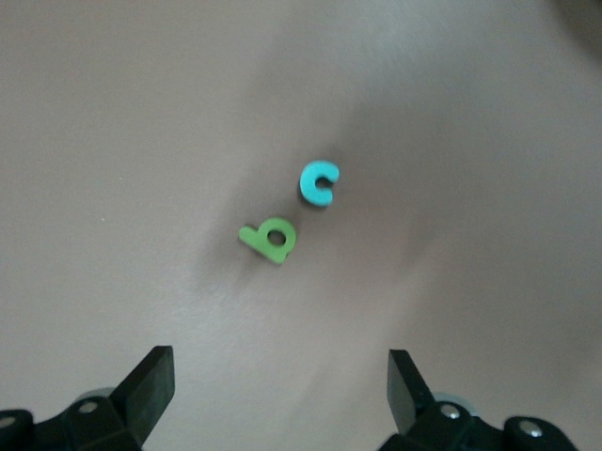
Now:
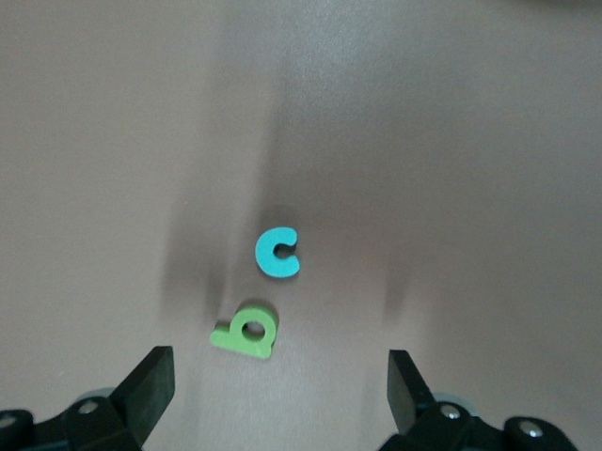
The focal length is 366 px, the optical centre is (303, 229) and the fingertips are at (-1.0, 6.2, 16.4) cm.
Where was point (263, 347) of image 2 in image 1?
[279, 253]
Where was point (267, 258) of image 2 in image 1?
[308, 186]
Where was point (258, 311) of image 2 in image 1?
[285, 223]
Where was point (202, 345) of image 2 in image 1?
[229, 234]
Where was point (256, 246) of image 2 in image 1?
[303, 171]
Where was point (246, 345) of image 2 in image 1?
[267, 247]
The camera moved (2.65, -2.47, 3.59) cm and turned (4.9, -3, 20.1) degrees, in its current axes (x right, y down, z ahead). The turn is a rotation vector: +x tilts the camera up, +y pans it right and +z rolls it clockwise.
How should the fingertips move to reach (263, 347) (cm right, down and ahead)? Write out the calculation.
Same point in image 1: (279, 253)
Lens distortion: small
Without the rotation = (279, 253) rotated by (-4.9, 3, -20.1) degrees = (313, 288)
Disparity in y = 288 - 347 = -59 px
Pixels from centre = 288 - 229 = 59 px
Depth = (focal length * move down - pixels from centre * move ahead) / disparity = (366 * (-2.47) - 59 * 3.59) / (-59) = (-904.02 - 211.81) / (-59) = -1115.83 / (-59) = 18.9 cm
Right of the camera = (x - centre x) * depth / focal length = (263 - 303) * 18.9 / 366 = -2.1 cm
Down from the camera = (y - centre y) * depth / focal length = (347 - 229) * 18.9 / 366 = 6.1 cm
From the fingertips = (right, down, depth) - fingertips = (-2.1, 6.1, 18.9) - (-1.0, 6.2, 16.4) = (-1.1, -0.1, 2.5) cm
If I closed now, would that point be between the fingertips? no
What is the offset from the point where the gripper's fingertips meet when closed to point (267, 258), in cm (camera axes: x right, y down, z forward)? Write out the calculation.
Same point in image 1: (308, 186)
Lens distortion: small
Without the rotation = (308, 186) rotated by (-4.9, 3, -20.1) degrees = (317, 214)
Disparity in x = 317 - 267 = 50 px
Pixels from centre = 317 - 303 = 14 px
Depth = (focal length * move right - pixels from centre * move ahead) / disparity = (366 * 2.65 - 14 * 3.59) / 50 = (969.9 - 50.26) / 50 = 919.64 / 50 = 18.4 cm
Right of the camera = (x - centre x) * depth / focal length = (267 - 303) * 18.4 / 366 = -1.8 cm
Down from the camera = (y - centre y) * depth / focal length = (258 - 229) * 18.4 / 366 = 1.5 cm
From the fingertips = (right, down, depth) - fingertips = (-1.8, 1.5, 18.4) - (-1.0, 6.2, 16.4) = (-0.8, -4.7, 2.0) cm
If I closed now, would that point be between the fingertips? no
